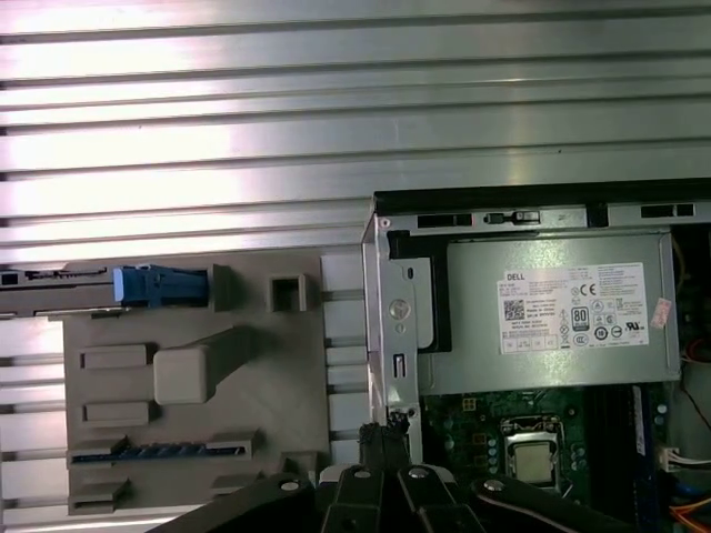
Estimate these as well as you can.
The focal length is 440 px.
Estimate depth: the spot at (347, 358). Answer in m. Somewhere near 0.376 m.
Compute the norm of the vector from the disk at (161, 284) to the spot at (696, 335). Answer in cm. 39.0 cm or so.
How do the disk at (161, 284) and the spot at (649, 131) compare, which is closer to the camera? It looks like the disk at (161, 284) is nearer.
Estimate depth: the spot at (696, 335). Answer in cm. The camera is 34.0 cm from the spot at (696, 335).
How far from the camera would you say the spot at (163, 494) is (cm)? Roughly 36.2 cm.
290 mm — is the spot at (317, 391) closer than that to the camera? no
